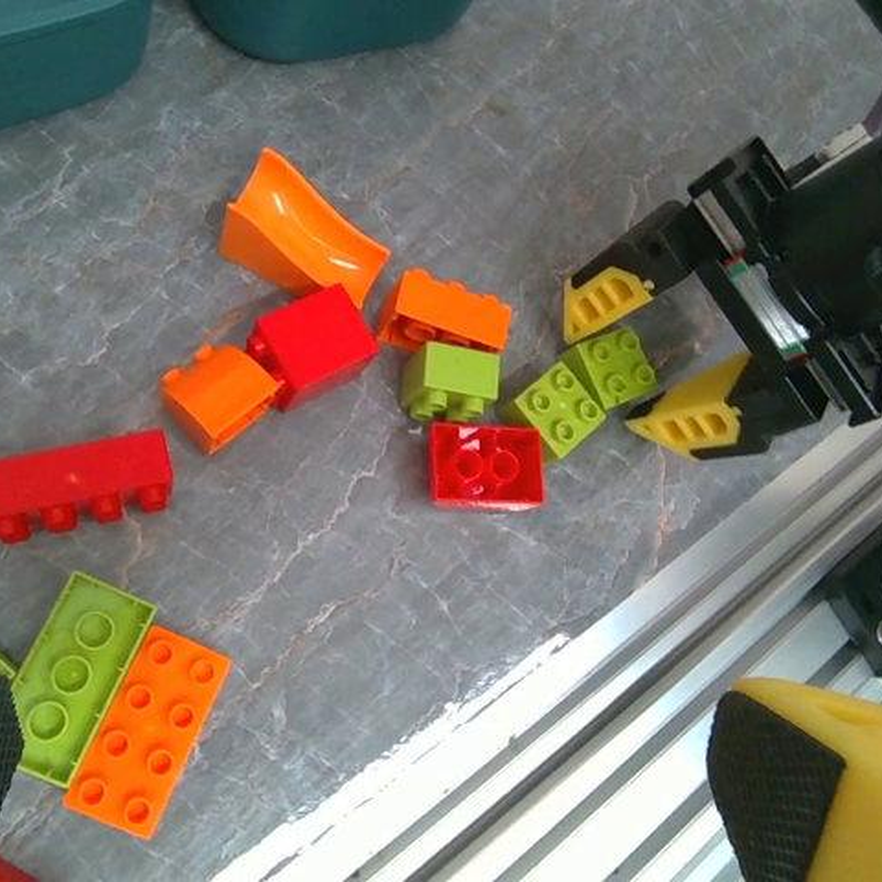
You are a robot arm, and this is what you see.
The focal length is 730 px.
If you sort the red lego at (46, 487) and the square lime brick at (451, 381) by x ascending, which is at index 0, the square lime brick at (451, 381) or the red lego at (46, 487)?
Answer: the red lego
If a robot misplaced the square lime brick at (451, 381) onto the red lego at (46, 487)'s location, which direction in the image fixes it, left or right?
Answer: right
